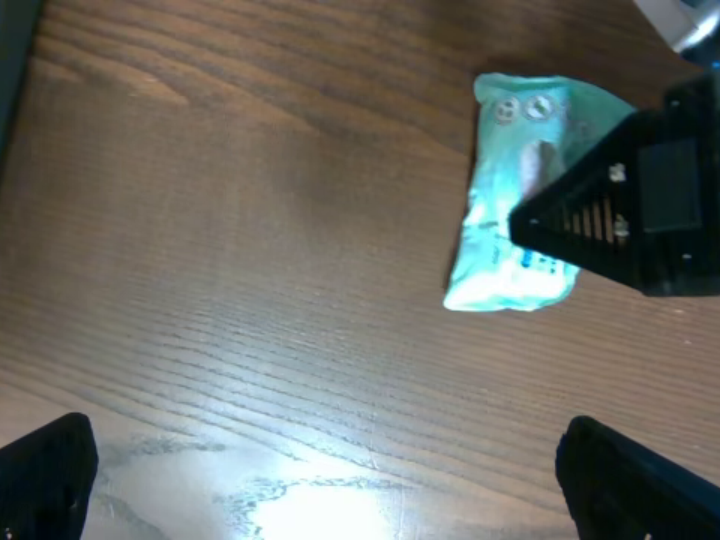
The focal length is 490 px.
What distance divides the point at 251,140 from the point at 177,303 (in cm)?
9.9

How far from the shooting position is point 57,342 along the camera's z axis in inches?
10.28

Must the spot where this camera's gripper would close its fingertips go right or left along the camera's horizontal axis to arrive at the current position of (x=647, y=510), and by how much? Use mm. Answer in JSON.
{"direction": "right", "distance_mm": 51}

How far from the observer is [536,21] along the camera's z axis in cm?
27.2

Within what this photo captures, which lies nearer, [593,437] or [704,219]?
[593,437]

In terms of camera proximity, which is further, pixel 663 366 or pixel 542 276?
pixel 663 366

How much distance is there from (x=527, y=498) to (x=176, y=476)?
20.0 centimetres

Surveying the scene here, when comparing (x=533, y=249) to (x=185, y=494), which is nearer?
(x=533, y=249)

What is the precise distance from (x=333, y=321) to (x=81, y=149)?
169 mm

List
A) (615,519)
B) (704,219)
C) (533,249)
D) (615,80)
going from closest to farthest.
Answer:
1. (615,519)
2. (704,219)
3. (533,249)
4. (615,80)

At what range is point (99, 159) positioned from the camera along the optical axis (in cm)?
25.9

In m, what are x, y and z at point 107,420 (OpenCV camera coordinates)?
(-0.144, 0.086, 0.265)

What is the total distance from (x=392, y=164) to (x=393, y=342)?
0.10 meters

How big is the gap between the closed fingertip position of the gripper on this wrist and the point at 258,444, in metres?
0.19

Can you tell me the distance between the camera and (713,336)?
286 mm

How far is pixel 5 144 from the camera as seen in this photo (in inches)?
10.03

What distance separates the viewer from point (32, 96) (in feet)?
0.83

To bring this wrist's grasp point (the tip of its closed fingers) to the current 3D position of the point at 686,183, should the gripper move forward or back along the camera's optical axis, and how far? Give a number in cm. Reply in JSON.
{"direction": "forward", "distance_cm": 6.5}

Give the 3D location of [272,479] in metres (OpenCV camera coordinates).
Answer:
(-0.050, 0.119, 0.273)

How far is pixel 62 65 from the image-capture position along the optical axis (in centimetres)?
25.5

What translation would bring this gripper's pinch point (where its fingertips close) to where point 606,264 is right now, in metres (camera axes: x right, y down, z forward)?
(0.100, -0.036, 0.093)

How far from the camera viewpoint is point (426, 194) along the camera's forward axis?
0.892ft

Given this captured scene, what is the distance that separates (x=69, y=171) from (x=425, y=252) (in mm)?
202

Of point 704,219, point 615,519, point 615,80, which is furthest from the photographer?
point 615,80

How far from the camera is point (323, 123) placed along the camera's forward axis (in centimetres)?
26.6

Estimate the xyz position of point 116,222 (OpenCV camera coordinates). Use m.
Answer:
(-0.136, -0.026, 0.261)

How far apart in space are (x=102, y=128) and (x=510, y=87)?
219 millimetres
